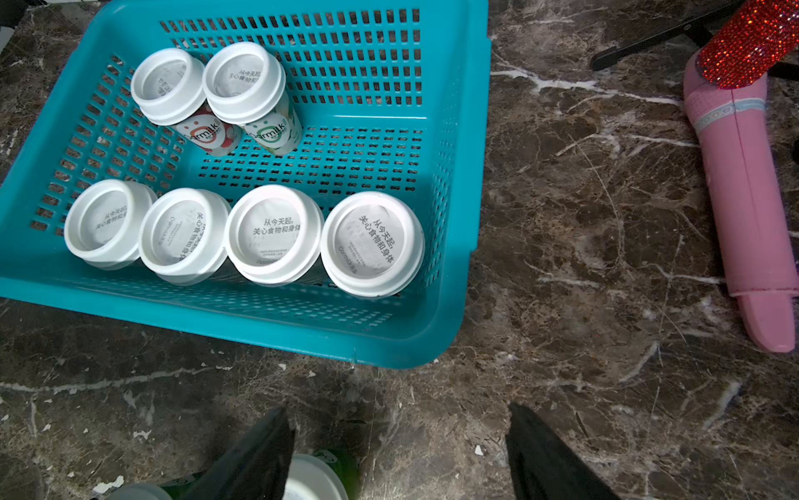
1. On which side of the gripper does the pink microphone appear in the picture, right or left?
Right
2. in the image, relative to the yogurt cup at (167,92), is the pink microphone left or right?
Right
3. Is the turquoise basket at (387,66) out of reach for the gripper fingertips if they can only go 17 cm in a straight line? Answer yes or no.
Yes
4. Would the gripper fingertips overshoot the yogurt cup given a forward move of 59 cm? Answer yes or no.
Yes
